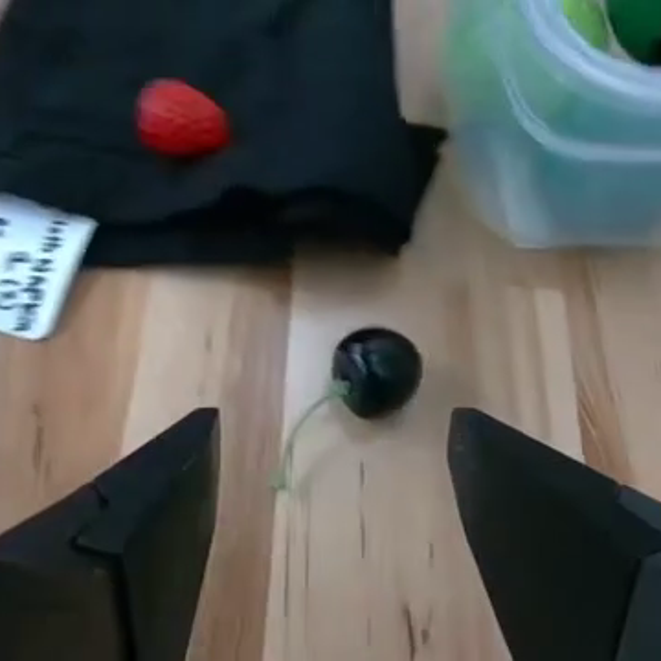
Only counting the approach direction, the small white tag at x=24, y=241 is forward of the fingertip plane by 8.9 cm.
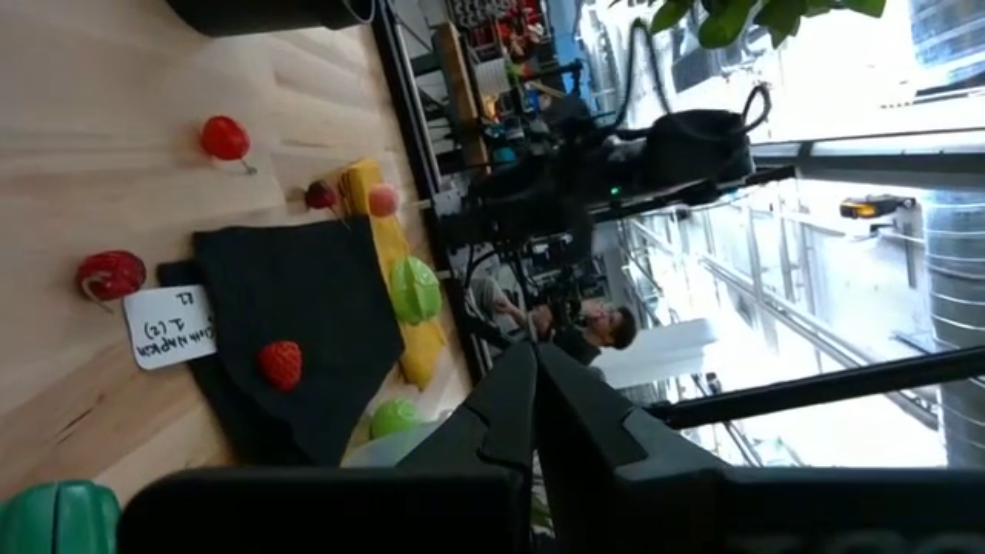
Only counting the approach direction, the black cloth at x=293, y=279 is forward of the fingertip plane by 22.0 cm.
